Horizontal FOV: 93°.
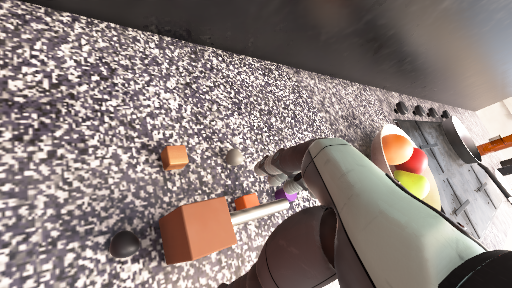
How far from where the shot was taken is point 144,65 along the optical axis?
356 mm

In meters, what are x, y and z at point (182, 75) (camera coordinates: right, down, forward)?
(-0.119, -0.110, 0.391)

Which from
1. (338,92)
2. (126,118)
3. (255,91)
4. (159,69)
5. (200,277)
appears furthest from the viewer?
(338,92)

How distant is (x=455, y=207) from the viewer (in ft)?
2.771

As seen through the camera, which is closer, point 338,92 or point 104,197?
point 104,197

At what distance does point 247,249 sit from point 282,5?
39.6cm

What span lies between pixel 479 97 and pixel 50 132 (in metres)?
2.322

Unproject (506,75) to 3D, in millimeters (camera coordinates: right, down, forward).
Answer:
(1395, -381, 1349)

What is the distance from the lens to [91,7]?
12.74 inches

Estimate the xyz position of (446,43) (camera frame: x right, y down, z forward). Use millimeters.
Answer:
(588, -310, 747)

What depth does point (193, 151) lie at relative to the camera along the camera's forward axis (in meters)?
0.345

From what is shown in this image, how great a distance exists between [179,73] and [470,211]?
1.144 metres

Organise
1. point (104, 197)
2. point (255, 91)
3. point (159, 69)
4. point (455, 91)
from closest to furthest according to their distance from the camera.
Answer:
1. point (104, 197)
2. point (159, 69)
3. point (255, 91)
4. point (455, 91)

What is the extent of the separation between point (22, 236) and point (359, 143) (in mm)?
658

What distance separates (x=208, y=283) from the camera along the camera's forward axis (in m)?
0.283

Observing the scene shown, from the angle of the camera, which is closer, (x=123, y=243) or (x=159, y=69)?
(x=123, y=243)

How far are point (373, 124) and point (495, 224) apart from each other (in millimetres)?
901

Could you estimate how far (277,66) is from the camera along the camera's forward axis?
22.46 inches

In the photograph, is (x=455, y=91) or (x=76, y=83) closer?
(x=76, y=83)

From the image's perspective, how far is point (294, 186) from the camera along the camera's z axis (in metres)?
0.219

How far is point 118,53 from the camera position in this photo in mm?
339

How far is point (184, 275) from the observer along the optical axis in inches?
10.71

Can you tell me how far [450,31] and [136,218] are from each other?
0.893 m
